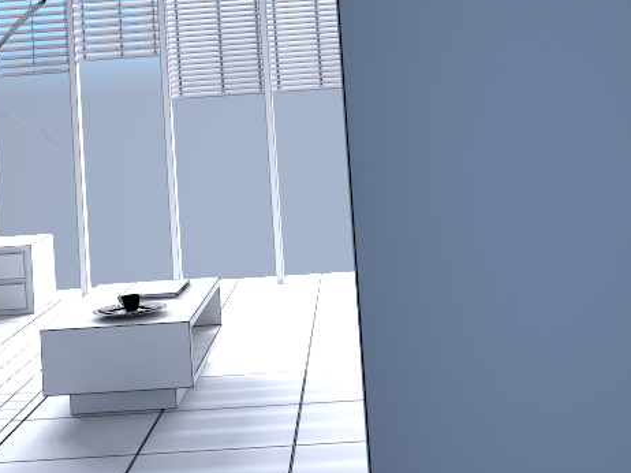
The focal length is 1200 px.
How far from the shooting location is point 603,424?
2394 millimetres

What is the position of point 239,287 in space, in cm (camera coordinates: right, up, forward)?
(-53, -34, 862)

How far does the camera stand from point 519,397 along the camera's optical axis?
239 centimetres

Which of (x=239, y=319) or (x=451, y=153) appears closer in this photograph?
(x=451, y=153)

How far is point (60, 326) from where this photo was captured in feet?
17.8

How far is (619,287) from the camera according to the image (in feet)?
7.75

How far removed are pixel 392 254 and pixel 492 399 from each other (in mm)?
331

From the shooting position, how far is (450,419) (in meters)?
2.40

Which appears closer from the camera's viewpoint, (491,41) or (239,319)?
(491,41)

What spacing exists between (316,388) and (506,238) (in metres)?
3.39

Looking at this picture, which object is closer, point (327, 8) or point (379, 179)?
point (379, 179)

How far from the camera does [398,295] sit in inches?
93.6

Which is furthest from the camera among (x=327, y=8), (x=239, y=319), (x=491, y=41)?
(x=327, y=8)

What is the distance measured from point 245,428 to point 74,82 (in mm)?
4149

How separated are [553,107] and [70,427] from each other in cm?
349

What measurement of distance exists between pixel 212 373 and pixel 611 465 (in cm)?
384

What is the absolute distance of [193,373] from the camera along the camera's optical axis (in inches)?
212

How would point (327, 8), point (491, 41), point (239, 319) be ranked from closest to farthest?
point (491, 41) → point (239, 319) → point (327, 8)

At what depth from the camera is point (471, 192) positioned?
2.35 m

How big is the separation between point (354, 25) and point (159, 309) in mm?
3368

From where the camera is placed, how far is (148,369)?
5.36 metres

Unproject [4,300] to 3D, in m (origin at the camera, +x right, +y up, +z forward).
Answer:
(-2.04, -0.40, 8.11)

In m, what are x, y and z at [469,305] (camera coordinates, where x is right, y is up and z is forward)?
(0.29, -0.13, 2.37)
